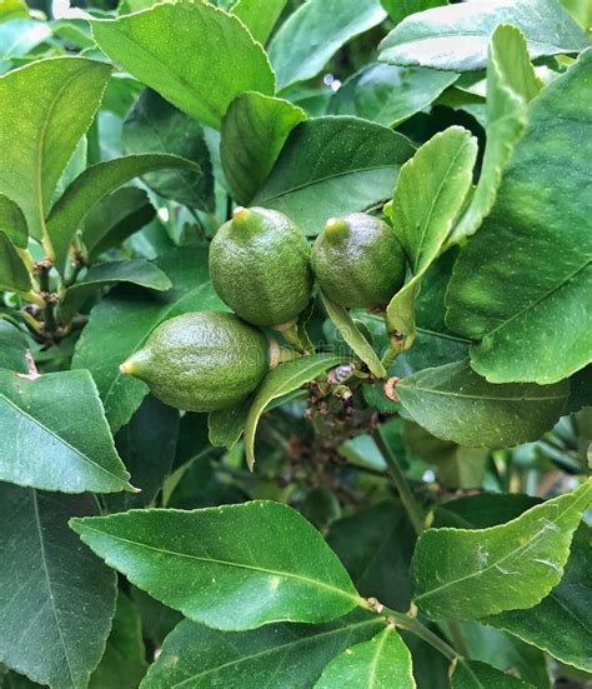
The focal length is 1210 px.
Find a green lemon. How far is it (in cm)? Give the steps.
Position in the image: (201, 360)
Opposite edges: (120, 368), (269, 355)
Span in the image = √((269 - 120)² + (368 - 355)²) = 150 px
Physical span ≈ 4.4 cm
Depth = focal length × physical span / span in the image = 1210 × 4.4 / 150 = 35.5 cm
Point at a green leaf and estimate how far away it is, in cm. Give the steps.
Position in the image: (227, 563)
Opposite edges: (73, 528), (355, 590)
Span in the image = √((355 - 73)² + (590 - 528)²) = 289 px
Physical span ≈ 8.5 cm
Depth = focal length × physical span / span in the image = 1210 × 8.5 / 289 = 35.6 cm
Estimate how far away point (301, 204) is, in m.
0.412
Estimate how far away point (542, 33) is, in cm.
38.6
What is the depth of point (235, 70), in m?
0.399
